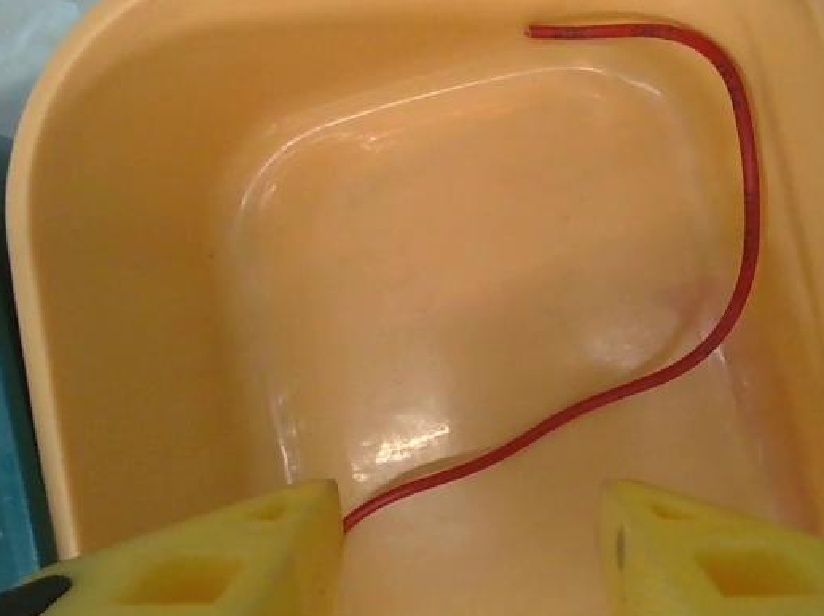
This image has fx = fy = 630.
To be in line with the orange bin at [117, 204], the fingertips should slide 8.2 centimetres to the left.
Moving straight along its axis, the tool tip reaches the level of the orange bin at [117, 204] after 7.0 centimetres.
